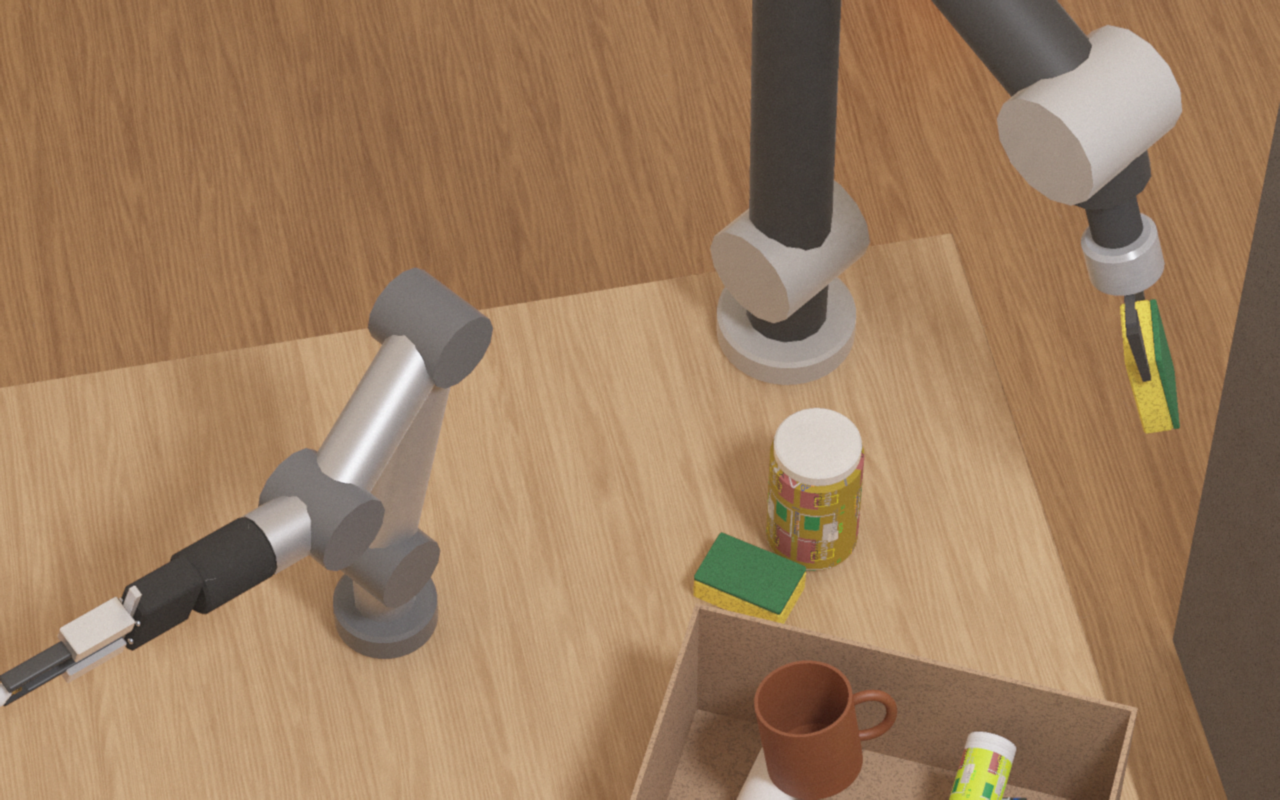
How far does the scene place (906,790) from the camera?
360.8cm

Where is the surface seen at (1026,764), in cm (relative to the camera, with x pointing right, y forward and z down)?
(34.8, 357.7, 32.8)

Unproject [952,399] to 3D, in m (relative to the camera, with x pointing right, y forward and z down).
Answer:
(0.305, 3.878, 0.000)

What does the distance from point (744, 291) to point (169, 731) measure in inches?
27.25

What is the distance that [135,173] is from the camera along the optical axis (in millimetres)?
5175

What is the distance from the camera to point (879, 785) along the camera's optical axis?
3611 millimetres

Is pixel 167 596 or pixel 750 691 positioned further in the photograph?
pixel 750 691

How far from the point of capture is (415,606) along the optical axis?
12.103 ft

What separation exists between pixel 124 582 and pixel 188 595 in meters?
0.45

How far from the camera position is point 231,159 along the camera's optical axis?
519.0 cm

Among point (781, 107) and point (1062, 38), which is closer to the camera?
point (1062, 38)

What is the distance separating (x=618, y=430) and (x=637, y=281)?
1229 mm

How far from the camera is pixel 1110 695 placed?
4697 mm

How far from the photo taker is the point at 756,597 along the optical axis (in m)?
3.70

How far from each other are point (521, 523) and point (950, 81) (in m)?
1.67

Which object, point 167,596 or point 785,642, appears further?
point 785,642

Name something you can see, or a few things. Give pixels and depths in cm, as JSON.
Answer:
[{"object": "mug", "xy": [814, 728], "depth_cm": 355.1}]

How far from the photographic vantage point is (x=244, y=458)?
3.83 meters
